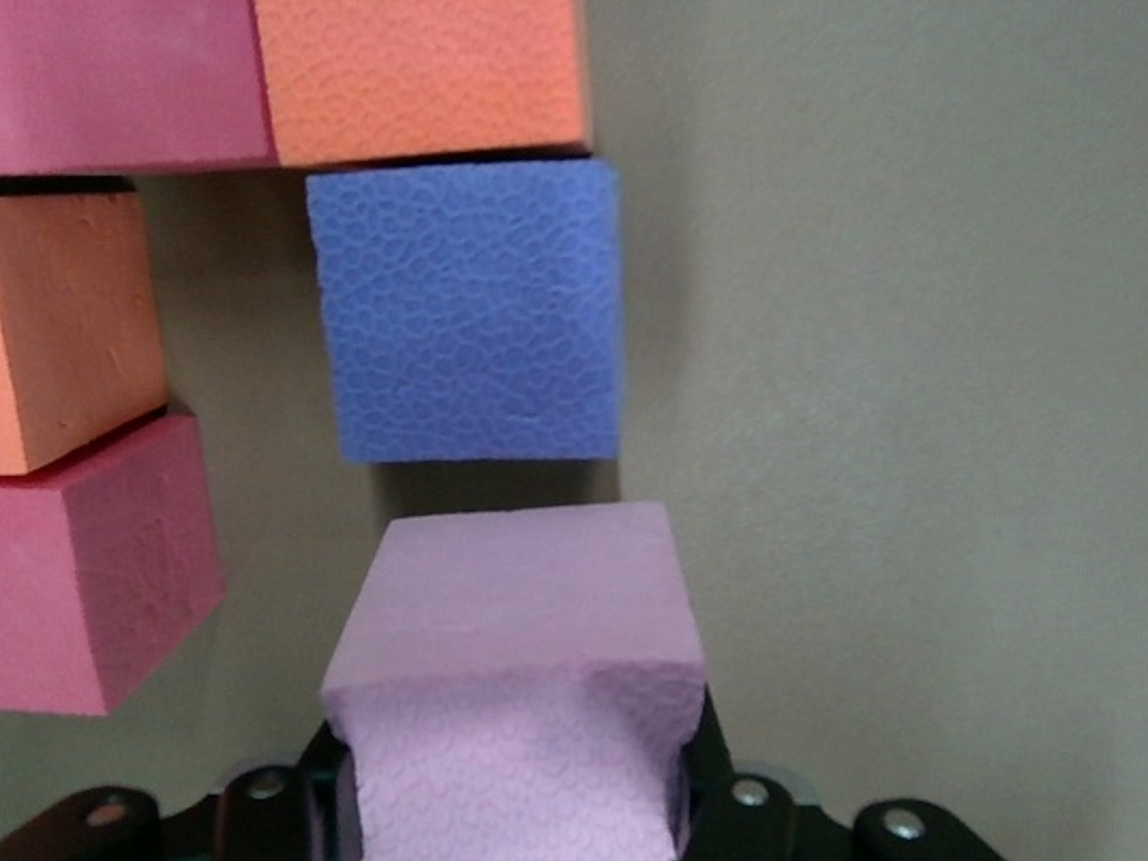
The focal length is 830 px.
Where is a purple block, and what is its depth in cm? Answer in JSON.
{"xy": [467, 311], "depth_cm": 16.4}
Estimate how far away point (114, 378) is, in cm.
21.1
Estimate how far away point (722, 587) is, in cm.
24.3
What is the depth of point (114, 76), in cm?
15.7
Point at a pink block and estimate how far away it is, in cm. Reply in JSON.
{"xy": [510, 733], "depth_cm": 12.5}
